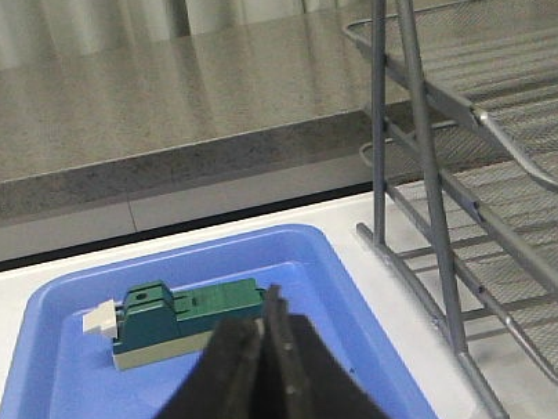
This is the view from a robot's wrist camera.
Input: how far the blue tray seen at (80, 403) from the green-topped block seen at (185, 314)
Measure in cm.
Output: The distance is about 9.8 cm.
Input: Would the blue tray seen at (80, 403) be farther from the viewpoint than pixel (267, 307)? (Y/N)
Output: Y
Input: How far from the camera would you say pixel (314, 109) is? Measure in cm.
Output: About 73.1 cm from the camera.
